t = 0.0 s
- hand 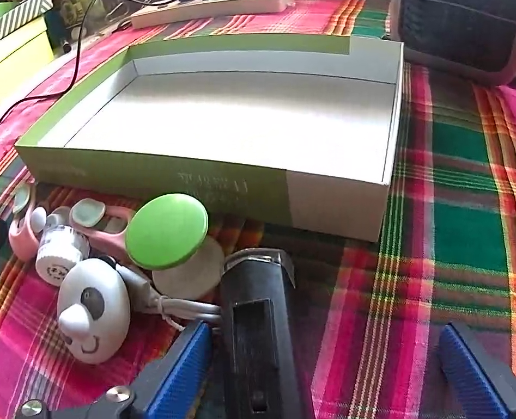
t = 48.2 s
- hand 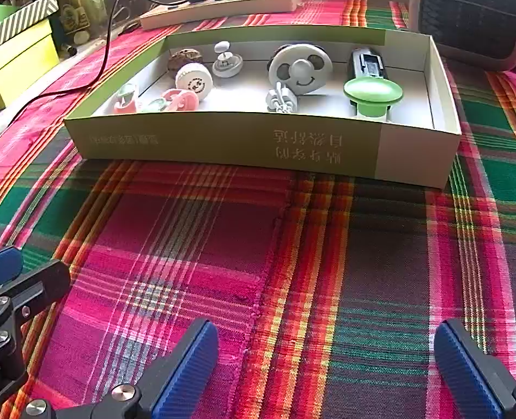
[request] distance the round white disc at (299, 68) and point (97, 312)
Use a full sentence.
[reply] Measured point to point, the round white disc at (299, 68) and point (97, 312) are 0.191 m apart.
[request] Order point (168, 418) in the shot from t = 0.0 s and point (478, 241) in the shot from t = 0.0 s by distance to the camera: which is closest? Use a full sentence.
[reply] Of point (168, 418) in the shot from t = 0.0 s and point (478, 241) in the shot from t = 0.0 s, the lower depth value goes to point (168, 418) in the shot from t = 0.0 s.
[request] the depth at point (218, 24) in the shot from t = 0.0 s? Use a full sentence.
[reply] Point (218, 24) in the shot from t = 0.0 s is at a depth of 0.384 m.
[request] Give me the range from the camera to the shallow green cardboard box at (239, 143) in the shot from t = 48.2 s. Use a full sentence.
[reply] The distance between the lens and the shallow green cardboard box at (239, 143) in the shot from t = 48.2 s is 0.171 m.
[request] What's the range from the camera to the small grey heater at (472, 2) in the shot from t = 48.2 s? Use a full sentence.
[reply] Measured from the camera, the small grey heater at (472, 2) in the shot from t = 48.2 s is 0.206 m away.
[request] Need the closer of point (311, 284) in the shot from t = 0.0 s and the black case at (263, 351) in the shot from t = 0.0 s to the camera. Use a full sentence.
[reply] Of the two, point (311, 284) in the shot from t = 0.0 s and the black case at (263, 351) in the shot from t = 0.0 s, the one nearest the camera is the black case at (263, 351) in the shot from t = 0.0 s.
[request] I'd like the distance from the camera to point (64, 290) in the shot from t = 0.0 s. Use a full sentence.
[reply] From the lens, point (64, 290) in the shot from t = 0.0 s is about 0.121 m away.
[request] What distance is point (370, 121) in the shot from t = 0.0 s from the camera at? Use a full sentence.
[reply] Point (370, 121) in the shot from t = 0.0 s sits 0.190 m from the camera.
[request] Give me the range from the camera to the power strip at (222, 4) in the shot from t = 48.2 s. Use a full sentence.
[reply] The camera sees the power strip at (222, 4) in the shot from t = 48.2 s at a depth of 0.425 m.
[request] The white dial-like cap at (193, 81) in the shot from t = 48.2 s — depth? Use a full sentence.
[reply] The white dial-like cap at (193, 81) in the shot from t = 48.2 s is at a depth of 0.230 m.
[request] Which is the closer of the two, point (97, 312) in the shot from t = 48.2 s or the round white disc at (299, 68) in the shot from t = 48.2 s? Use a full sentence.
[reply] Measured from the camera, the closer of point (97, 312) in the shot from t = 48.2 s and the round white disc at (299, 68) in the shot from t = 48.2 s is point (97, 312) in the shot from t = 48.2 s.
